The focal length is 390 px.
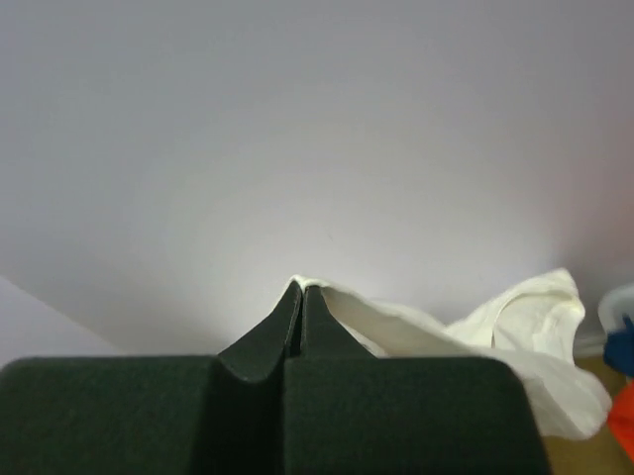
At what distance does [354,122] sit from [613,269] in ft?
1.216

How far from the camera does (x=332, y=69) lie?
37.6 cm

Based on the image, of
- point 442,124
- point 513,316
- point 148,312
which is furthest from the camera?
point 148,312

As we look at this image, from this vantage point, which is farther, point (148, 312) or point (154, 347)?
point (154, 347)

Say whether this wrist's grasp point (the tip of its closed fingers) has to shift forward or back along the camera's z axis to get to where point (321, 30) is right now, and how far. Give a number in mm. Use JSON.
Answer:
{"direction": "forward", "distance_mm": 204}

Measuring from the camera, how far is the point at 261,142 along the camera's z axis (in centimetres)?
44.7

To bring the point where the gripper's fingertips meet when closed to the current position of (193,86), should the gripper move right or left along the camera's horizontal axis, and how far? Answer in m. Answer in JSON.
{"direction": "left", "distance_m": 0.130}

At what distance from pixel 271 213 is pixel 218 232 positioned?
0.097m

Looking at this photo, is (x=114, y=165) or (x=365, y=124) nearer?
(x=365, y=124)

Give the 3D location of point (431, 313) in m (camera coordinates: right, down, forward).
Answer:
(0.171, 0.113, 0.596)

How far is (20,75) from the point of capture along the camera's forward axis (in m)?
0.450

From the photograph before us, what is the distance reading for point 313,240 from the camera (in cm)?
54.0

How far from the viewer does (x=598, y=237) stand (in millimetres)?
447

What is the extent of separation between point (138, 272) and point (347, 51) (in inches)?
20.33

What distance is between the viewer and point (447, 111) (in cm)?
38.2

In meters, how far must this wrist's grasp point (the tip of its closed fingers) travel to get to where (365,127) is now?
0.300

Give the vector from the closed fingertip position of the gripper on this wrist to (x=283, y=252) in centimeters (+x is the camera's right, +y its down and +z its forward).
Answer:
(-4.6, 0.0, 41.9)

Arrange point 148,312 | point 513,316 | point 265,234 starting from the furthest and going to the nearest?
point 148,312 > point 265,234 > point 513,316

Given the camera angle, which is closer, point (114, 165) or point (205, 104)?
point (205, 104)

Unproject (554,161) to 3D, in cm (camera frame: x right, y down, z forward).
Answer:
(24.1, -8.0, 39.5)

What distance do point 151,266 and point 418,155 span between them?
1.558 feet

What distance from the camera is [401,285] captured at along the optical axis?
0.567 metres

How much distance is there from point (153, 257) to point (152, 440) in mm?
658

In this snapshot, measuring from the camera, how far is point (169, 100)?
43.3 centimetres

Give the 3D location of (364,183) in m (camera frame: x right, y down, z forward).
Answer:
(0.052, -0.066, 0.459)

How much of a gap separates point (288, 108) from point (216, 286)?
14.07 inches

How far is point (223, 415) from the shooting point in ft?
0.137
